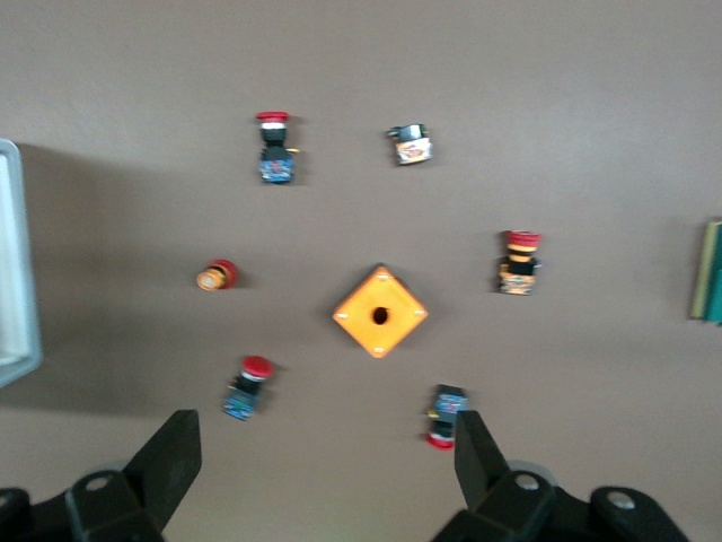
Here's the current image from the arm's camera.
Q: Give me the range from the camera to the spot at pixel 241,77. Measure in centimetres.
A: 50.4 centimetres
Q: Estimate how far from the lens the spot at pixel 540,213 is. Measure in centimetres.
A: 53.2 centimetres
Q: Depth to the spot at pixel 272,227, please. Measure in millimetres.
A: 540 millimetres
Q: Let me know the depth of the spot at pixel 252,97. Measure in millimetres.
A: 509 millimetres
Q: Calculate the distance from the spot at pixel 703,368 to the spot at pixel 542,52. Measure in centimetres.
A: 45.4 centimetres
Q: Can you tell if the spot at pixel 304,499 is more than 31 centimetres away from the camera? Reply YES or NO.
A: YES
